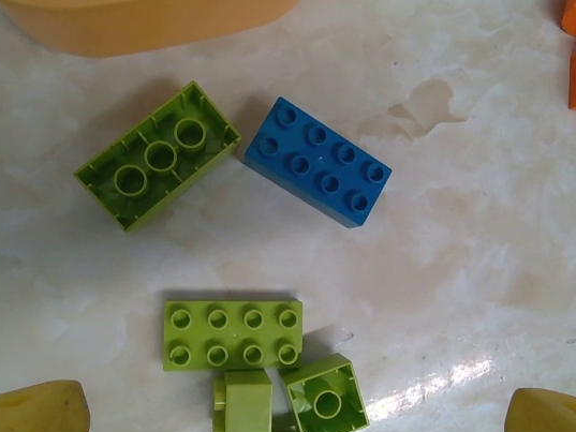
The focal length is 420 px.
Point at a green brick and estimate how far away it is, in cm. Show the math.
Pixel: (141, 174)
Edge pixels: (101, 204), (219, 113)
Size in pixels = sqrt((219 - 101)**2 + (204 - 113)**2) = 149 px
Physical size ~ 6.3 cm
Distance from the camera = focal length * physical size / size in pixels = 420 * 6.3 / 149 = 17.8 cm
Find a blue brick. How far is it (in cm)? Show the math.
Pixel: (295, 151)
Edge pixels: (260, 129), (376, 201)
Size in pixels = sqrt((376 - 260)**2 + (201 - 129)**2) = 137 px
Physical size ~ 6.2 cm
Distance from the camera = focal length * physical size / size in pixels = 420 * 6.2 / 137 = 19.0 cm
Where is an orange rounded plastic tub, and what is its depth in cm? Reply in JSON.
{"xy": [98, 24], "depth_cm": 14.5}
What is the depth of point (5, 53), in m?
0.184
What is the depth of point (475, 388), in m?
0.230
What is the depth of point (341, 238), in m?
0.215
